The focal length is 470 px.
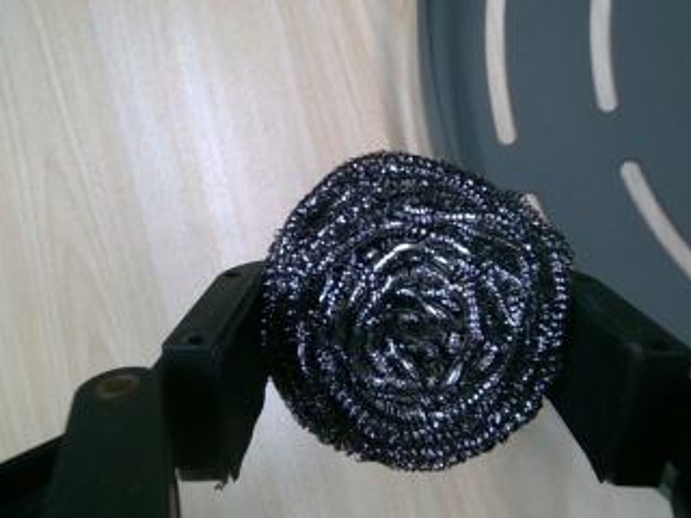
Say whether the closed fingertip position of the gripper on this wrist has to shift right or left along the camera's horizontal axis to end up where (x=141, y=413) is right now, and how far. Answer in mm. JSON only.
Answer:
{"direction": "left", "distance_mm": 36}

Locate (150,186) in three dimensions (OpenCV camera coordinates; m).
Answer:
(-0.086, -0.032, 0.208)

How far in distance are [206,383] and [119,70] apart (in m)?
0.195

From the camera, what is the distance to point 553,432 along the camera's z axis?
186mm

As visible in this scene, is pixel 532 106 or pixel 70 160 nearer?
pixel 532 106

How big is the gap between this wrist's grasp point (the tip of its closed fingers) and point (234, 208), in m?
0.112

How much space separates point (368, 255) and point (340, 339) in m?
0.013

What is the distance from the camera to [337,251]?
0.070 m

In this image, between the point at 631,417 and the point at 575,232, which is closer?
the point at 631,417

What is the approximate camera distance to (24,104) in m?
0.215

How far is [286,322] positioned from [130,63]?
0.186 meters

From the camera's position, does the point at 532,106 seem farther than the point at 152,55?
No

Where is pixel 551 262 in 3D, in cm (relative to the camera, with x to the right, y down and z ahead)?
(3.0, 0.0, 6.8)

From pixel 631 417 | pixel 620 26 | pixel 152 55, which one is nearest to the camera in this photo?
pixel 631 417

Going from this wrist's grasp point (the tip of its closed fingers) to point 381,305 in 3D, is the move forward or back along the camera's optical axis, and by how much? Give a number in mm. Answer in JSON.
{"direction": "back", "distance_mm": 45}

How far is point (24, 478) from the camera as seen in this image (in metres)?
0.060

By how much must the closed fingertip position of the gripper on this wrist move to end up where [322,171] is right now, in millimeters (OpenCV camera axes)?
(-21, -43, 85)

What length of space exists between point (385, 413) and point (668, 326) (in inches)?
6.40

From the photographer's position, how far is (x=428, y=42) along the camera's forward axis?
0.617ft

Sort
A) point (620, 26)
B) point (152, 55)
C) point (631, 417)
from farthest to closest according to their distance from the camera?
point (152, 55)
point (620, 26)
point (631, 417)

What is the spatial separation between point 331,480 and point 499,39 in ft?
0.638

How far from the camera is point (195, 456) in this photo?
0.219 ft

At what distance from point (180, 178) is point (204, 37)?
2.41 inches

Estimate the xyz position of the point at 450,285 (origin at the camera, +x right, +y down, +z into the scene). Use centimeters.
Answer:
(1.5, 0.4, 6.5)

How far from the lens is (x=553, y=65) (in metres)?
0.182

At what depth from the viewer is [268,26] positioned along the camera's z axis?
0.652 ft

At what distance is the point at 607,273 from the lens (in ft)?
0.595
